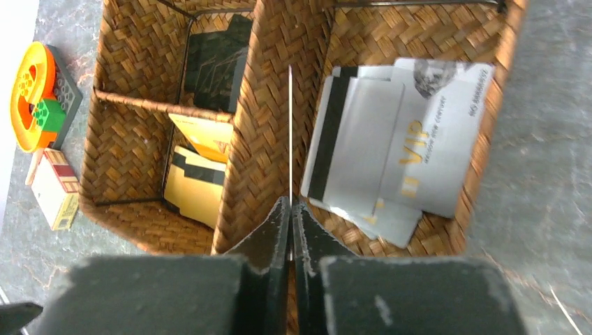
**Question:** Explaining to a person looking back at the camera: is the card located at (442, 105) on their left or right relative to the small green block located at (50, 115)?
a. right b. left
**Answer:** b

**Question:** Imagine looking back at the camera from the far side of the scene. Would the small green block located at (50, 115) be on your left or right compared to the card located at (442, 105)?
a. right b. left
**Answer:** a

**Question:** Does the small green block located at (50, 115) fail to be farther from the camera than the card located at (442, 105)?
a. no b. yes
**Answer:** a

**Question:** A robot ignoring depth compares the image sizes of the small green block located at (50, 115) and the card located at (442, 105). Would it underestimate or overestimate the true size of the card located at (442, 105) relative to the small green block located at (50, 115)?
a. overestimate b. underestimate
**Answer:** a

